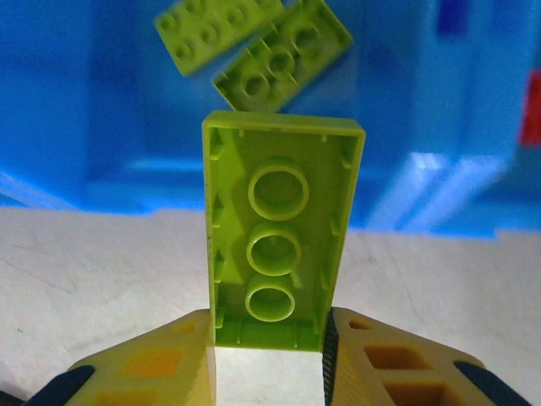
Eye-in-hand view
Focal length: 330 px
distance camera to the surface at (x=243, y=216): 3.3 inches
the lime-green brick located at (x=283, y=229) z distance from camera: 3.2 inches
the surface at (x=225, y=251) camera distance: 3.5 inches
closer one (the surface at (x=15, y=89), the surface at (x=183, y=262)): the surface at (x=15, y=89)
